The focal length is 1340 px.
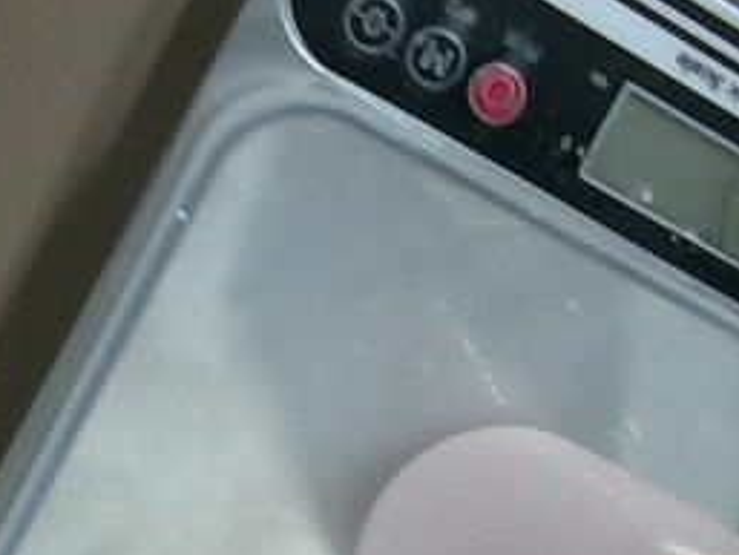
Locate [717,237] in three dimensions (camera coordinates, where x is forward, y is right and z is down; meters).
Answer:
(0.290, 0.073, -0.009)

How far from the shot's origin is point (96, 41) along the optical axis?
26.9cm

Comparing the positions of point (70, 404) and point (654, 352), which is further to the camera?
point (654, 352)

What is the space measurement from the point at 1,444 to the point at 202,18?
4.00 inches

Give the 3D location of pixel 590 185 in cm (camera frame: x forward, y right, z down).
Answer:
(27.9, 4.5, -1.9)

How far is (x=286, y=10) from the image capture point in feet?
0.835

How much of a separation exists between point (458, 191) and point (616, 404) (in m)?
0.056

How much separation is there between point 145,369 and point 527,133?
90mm

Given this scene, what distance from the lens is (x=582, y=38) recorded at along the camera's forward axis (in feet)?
0.888

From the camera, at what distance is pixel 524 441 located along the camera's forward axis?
0.258 meters

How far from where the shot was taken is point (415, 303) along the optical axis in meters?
0.259

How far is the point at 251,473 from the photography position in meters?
0.260

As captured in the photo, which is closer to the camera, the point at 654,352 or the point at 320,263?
the point at 320,263

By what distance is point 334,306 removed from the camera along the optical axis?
0.839ft

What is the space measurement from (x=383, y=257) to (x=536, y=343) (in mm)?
36

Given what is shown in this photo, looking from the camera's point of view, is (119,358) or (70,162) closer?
(119,358)

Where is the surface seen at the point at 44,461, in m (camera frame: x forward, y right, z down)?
(0.251, -0.061, 0.035)

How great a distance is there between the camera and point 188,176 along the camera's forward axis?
244 millimetres

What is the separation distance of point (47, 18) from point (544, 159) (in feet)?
0.345

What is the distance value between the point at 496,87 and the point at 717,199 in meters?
0.055

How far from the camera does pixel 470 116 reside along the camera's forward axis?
269 millimetres
